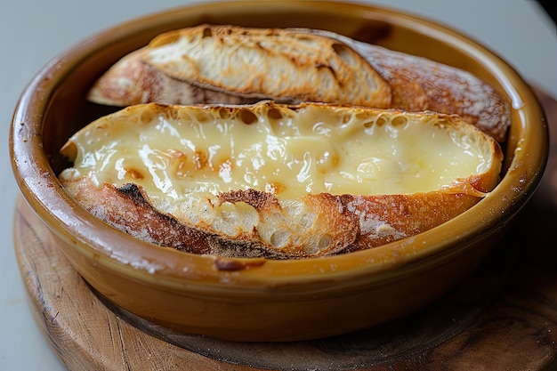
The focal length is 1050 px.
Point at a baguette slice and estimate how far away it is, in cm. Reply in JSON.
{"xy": [277, 176], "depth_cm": 44.4}
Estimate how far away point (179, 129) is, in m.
0.461
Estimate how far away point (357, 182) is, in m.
0.441
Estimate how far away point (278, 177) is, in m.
0.443
